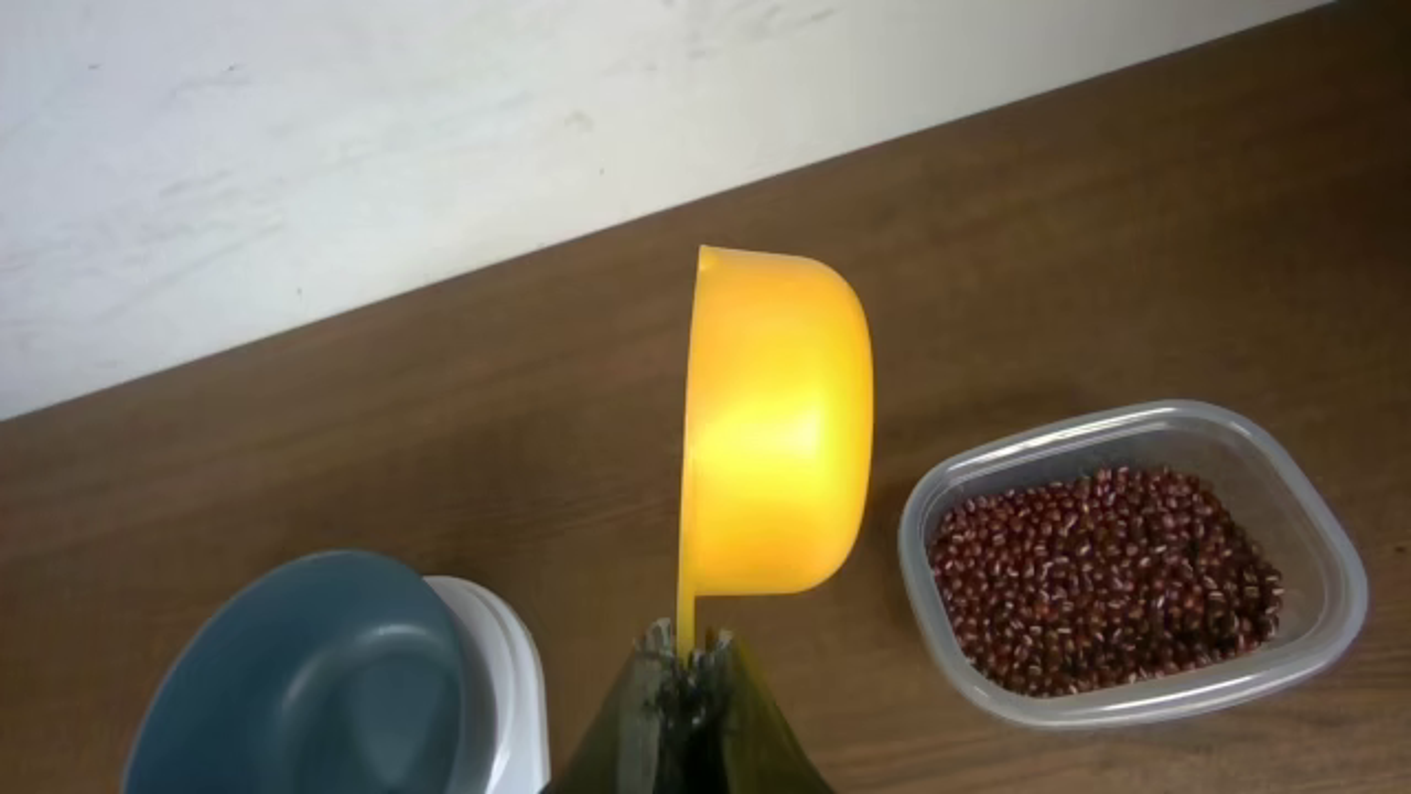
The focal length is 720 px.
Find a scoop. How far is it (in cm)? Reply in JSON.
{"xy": [777, 462], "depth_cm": 10.2}
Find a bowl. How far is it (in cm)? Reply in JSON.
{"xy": [1193, 437], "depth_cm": 31.0}
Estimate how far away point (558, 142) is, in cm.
49.4
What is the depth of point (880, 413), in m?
0.426
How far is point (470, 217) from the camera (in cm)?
53.5
